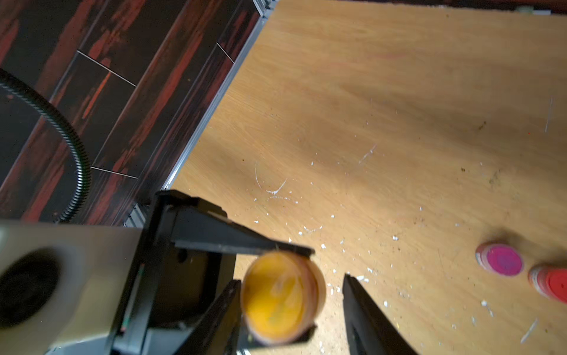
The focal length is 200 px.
How far am I from the paint jar, measured at the fingertips (mm)? Number only.
Answer:
16
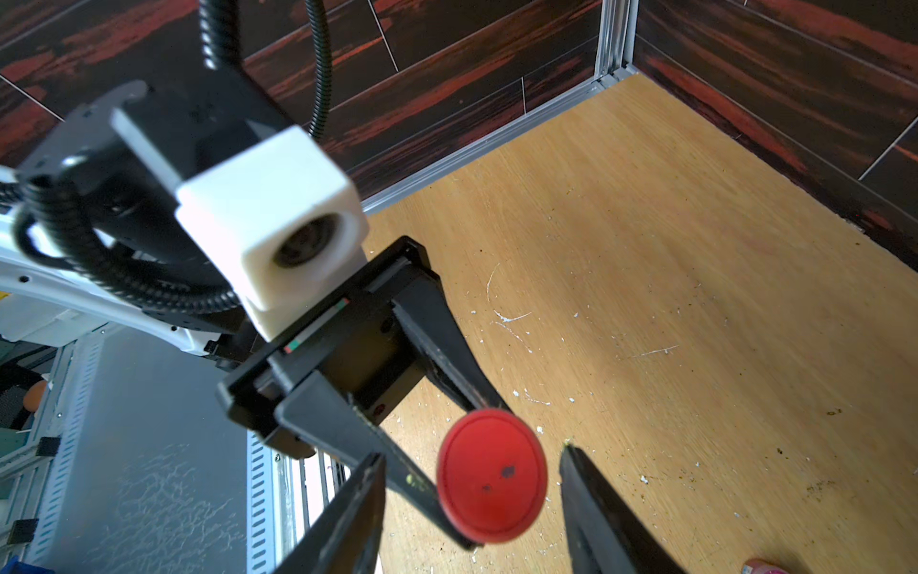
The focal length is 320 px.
How far am I from the lid, measured at the fingertips (mm)? Number only.
Answer:
8
